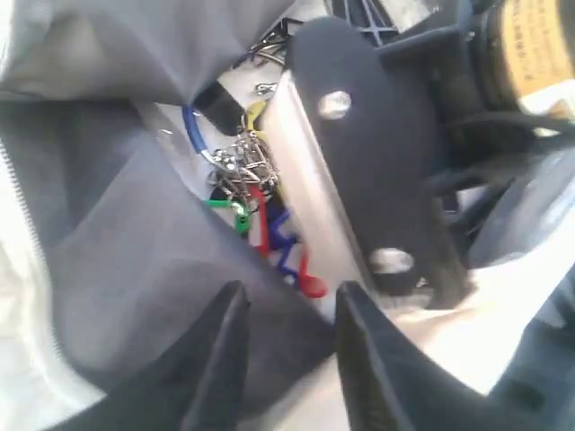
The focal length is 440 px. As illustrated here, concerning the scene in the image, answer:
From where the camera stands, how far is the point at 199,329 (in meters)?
0.09

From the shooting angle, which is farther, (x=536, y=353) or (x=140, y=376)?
(x=536, y=353)

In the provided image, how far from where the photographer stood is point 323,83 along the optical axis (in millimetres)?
111

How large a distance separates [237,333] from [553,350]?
576 millimetres

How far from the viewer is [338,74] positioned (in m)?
0.11

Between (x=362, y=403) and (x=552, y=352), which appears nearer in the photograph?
(x=362, y=403)

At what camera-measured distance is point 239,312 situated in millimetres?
101

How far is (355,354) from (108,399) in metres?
0.05

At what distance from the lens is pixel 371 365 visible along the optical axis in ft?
0.26

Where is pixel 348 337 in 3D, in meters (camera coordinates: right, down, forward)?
(0.014, 0.032, 0.101)

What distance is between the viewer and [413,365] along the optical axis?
77 millimetres

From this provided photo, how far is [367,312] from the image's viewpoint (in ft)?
0.32

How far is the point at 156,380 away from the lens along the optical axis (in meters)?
0.07

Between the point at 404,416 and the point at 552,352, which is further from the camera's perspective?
the point at 552,352

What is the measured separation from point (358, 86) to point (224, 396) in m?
0.08

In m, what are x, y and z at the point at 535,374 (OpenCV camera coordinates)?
(0.279, 0.201, 0.499)

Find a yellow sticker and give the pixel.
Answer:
(540, 37)

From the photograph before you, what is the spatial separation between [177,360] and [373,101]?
7.4cm
